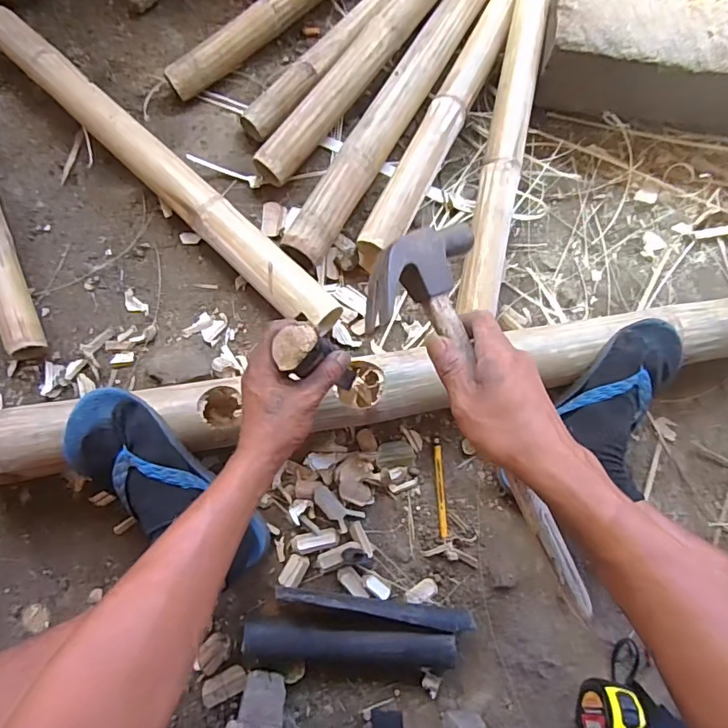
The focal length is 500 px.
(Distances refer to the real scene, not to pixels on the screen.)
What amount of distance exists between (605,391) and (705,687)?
1.061 feet

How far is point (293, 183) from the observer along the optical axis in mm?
686

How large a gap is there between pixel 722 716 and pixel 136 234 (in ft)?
2.40

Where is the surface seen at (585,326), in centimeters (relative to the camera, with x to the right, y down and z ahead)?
(26.0, -4.5, 59.8)

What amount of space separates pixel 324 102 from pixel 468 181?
0.745 feet

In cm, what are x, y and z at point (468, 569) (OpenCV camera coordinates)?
(12.6, 25.0, 61.8)

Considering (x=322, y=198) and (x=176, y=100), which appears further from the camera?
(x=176, y=100)

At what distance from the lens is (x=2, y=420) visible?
51.5cm

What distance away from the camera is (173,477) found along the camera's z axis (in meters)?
0.50

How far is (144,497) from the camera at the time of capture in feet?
1.66

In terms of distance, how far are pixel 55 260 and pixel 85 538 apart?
363mm

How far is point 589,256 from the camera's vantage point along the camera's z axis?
720 millimetres

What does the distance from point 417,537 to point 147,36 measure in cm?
83.5

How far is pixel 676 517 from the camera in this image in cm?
67.7

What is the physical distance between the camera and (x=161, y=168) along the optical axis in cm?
62.1

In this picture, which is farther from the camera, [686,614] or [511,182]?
[511,182]

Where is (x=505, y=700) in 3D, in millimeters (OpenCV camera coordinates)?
(171, 411, 622)

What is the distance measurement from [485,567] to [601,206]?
53.4 cm

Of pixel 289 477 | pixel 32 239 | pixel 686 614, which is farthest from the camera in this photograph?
pixel 32 239

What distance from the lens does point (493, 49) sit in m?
0.70

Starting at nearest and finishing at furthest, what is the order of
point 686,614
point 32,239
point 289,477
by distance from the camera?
1. point 686,614
2. point 289,477
3. point 32,239

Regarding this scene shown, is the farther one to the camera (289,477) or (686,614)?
(289,477)

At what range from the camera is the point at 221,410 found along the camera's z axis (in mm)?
594
